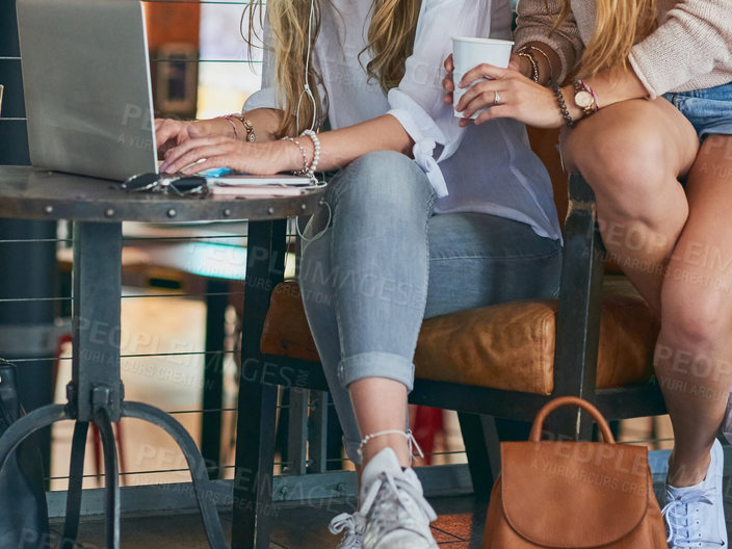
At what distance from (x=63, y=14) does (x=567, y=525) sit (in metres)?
0.94

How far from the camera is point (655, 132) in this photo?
2496mm

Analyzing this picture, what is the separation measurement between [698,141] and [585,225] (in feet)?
0.85

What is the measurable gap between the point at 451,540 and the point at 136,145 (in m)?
1.07

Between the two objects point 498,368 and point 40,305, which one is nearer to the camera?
point 498,368

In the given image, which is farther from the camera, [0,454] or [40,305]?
[40,305]

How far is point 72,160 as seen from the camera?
2411 mm

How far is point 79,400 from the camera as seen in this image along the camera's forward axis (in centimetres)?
236

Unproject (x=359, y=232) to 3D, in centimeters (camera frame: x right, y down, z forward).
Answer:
(-1, -6, 243)

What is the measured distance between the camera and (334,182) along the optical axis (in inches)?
99.3

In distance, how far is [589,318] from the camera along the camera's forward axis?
8.22 feet

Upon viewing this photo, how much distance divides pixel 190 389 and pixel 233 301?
2744 millimetres

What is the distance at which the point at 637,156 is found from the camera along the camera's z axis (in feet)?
8.11

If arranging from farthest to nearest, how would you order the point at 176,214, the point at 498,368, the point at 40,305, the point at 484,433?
the point at 40,305, the point at 484,433, the point at 498,368, the point at 176,214

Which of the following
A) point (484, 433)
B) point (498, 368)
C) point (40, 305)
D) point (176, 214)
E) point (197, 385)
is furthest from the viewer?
point (197, 385)

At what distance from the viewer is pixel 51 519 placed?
3.09m

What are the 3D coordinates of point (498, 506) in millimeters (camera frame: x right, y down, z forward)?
(170, 299, 2288)

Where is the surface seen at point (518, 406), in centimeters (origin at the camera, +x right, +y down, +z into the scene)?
(22, 19, 253)

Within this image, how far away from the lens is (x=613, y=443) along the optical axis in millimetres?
2307

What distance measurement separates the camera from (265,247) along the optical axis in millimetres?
2720

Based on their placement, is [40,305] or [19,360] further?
[40,305]

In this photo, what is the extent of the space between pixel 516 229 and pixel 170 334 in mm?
6735

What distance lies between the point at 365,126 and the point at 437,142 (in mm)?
114
